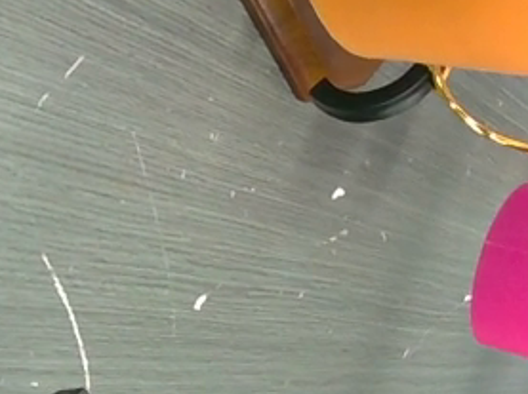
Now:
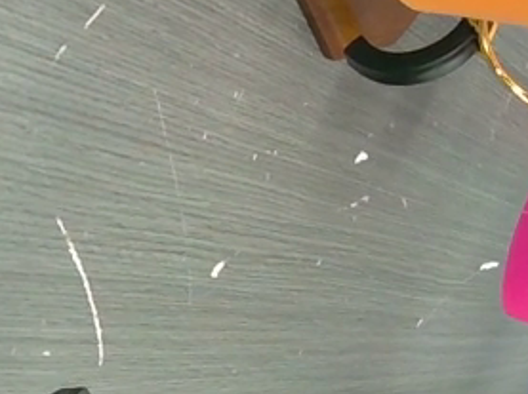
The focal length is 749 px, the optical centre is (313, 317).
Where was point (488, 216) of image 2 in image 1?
[470, 248]
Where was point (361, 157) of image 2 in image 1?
[338, 193]
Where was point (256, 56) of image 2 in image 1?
[230, 99]
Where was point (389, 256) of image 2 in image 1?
[371, 288]
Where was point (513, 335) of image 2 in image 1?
[503, 366]
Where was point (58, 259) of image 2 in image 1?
[44, 293]
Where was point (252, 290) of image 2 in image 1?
[235, 322]
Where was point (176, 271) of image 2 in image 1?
[159, 304]
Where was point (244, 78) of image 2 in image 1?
[220, 121]
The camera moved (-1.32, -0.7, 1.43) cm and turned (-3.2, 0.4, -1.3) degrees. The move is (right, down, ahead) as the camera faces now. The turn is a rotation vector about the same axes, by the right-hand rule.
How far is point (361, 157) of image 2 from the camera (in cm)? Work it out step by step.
Match in image 1: (338, 193)
Lens distortion: small
Corrected for the turn = (338, 193) rotated by (3.2, -0.4, 1.3) degrees = (336, 150)
Parallax in x = 336 - 361 = -25 px
Pixels from centre = 336 - 313 = 23 px
Depth = (focal length * move right - pixels from centre * move ahead) / parallax = (749 * (-1.32) - 23 * 1.43) / (-25) = (-988.68 - 32.89) / (-25) = -1021.57 / (-25) = 40.9 cm
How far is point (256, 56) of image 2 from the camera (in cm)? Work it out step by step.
Match in image 1: (230, 99)
Lens distortion: small
Corrected for the turn = (230, 99) rotated by (3.2, -0.4, 1.3) degrees = (229, 51)
Parallax in x = 229 - 256 = -27 px
Pixels from centre = 229 - 313 = -84 px
Depth = (focal length * move right - pixels from centre * move ahead) / parallax = (749 * (-1.32) - (-84) * 1.43) / (-27) = (-988.68 - (-120.12)) / (-27) = -868.56 / (-27) = 32.2 cm
